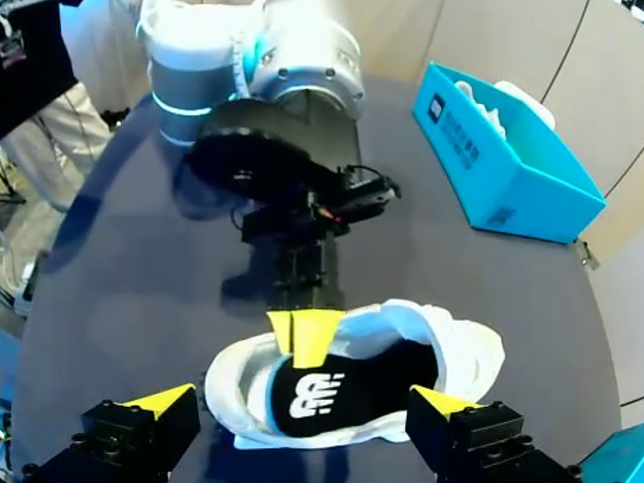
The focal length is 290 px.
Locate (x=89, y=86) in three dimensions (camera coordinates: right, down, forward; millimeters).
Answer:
(-1634, -1231, 1404)

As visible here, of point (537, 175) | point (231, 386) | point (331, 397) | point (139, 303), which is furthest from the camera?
point (537, 175)

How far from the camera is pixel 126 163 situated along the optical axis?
0.409 meters

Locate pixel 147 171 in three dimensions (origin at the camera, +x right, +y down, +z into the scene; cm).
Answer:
(-27.3, -12.2, 40.0)

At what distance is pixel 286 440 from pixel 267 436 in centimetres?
1.3

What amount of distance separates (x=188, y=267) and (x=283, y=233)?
0.571 ft

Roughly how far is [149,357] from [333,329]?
0.677ft

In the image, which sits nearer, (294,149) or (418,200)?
(294,149)

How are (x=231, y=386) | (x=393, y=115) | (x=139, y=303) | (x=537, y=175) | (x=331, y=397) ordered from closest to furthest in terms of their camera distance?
(x=231, y=386) → (x=331, y=397) → (x=139, y=303) → (x=537, y=175) → (x=393, y=115)

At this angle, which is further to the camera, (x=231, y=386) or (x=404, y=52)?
(x=404, y=52)

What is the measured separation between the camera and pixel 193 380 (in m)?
0.237

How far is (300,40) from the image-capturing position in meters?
0.197

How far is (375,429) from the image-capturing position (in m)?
0.149

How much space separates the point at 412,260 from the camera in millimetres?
364

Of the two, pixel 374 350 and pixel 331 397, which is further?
pixel 374 350

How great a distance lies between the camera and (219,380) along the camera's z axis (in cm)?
14.6

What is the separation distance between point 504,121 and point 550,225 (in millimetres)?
356

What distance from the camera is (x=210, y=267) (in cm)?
31.5

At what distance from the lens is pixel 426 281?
34.8 cm

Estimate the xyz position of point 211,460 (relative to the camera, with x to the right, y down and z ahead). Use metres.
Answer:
(-0.098, 0.193, 0.194)

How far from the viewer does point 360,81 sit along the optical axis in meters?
0.214

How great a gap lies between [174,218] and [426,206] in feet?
1.194

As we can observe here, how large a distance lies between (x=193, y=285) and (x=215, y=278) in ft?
0.087
